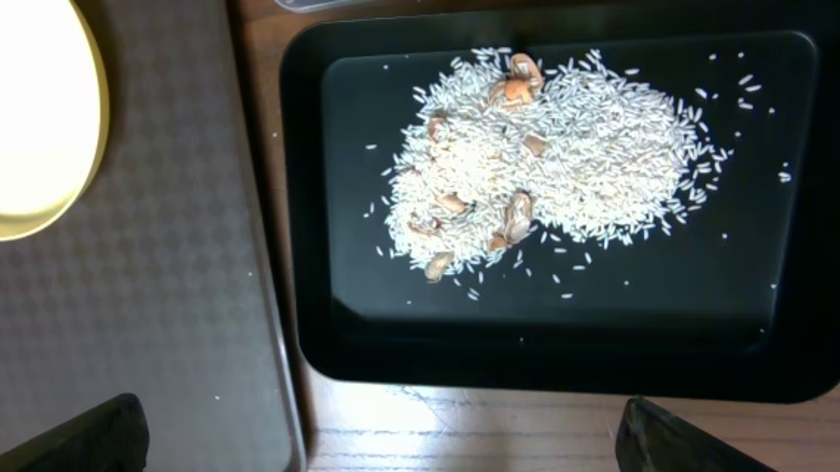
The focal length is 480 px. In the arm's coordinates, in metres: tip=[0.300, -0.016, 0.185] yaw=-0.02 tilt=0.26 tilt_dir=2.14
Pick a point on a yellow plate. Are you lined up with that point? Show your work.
Yellow plate: at (8, 89)
Spot straight below the gripper: (426, 255)
Offset right in the image ≈ -0.265 m
Offset up in the image ≈ 0.099 m
Image right, in the arm's axes = (cos(yaw), sin(yaw)) = (cos(-0.02), sin(-0.02)) = (1.000, -0.020)
Image up, in the arm's axes = (-sin(yaw), cos(yaw)) = (0.020, 1.000)
Move = offset right × image right + offset up × image up = -0.265 × (1.000, -0.020) + 0.099 × (0.020, 1.000) = (-0.263, 0.104) m
Goal = tip + move = (0.300, -0.016) + (-0.263, 0.104) = (0.037, 0.088) m
Length of the move = √((-0.263)² + 0.104²) = 0.283 m
Lined up (within 0.02 m)? 0.283 ≥ 0.02, so no
